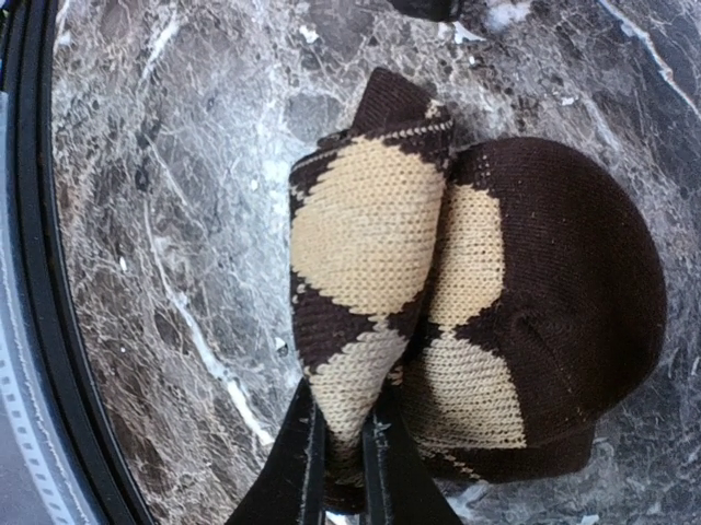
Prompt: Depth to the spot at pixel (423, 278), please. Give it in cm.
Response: 7.1

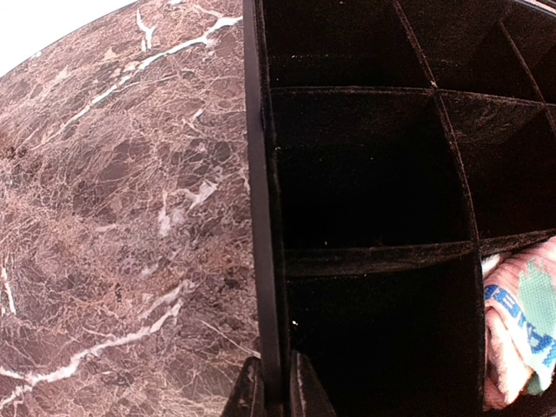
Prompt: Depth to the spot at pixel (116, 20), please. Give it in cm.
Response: 22.4

